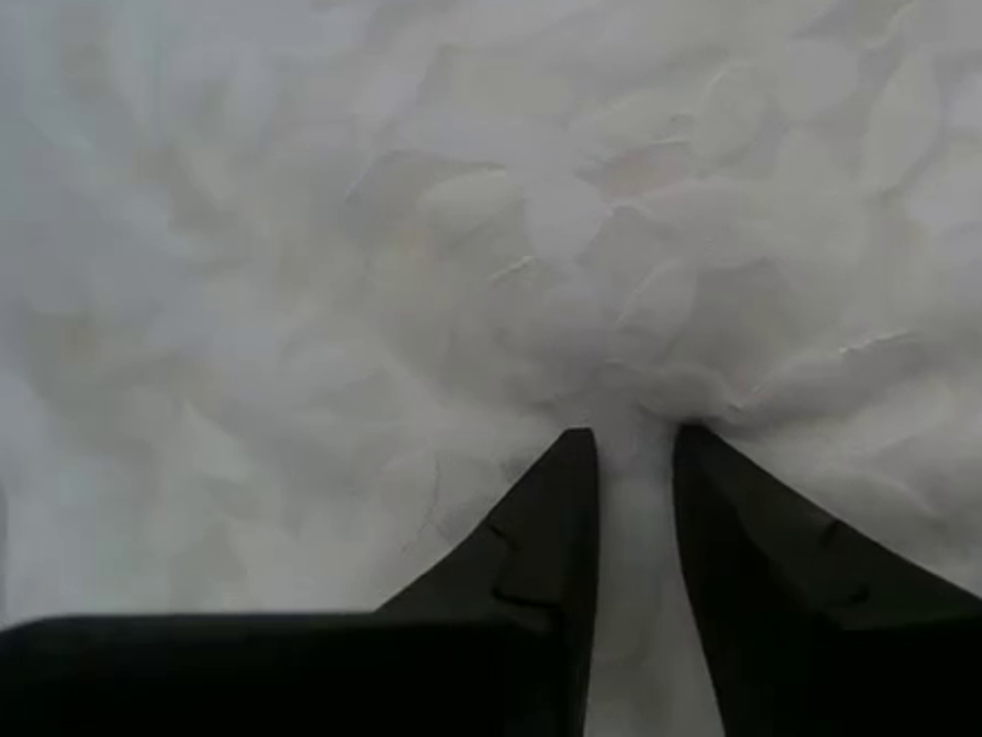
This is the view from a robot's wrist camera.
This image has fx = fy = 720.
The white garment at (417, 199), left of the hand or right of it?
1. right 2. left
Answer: 2. left
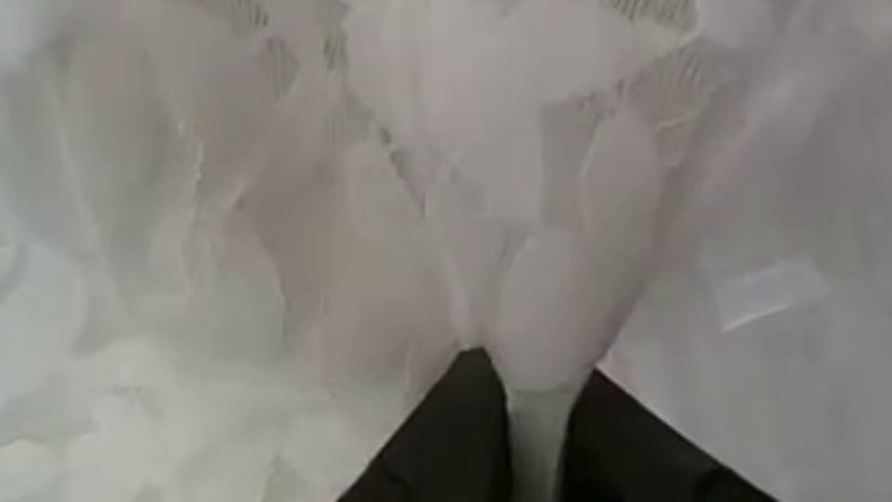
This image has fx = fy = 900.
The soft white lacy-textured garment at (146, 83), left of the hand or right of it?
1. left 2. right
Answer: 1. left
